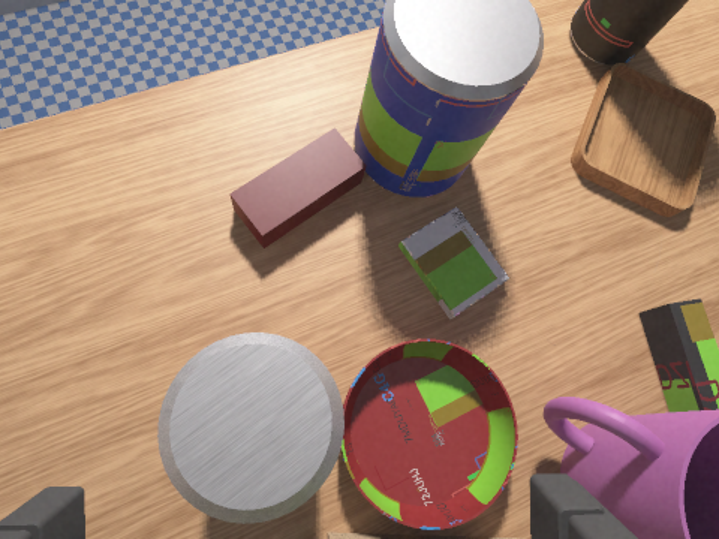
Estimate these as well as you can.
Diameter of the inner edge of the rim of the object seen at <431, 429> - 8.9 cm
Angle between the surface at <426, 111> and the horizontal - 90 deg
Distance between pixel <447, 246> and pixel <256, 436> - 18.8 cm
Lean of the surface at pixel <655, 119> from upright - 90 deg
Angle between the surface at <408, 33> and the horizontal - 1 deg
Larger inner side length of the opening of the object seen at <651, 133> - 8.5 cm
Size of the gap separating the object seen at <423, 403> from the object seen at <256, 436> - 0.9 cm
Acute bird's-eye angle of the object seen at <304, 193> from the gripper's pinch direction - 37 deg
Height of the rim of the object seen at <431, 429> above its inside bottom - 2.1 cm
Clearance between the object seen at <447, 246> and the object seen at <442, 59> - 1.3 cm
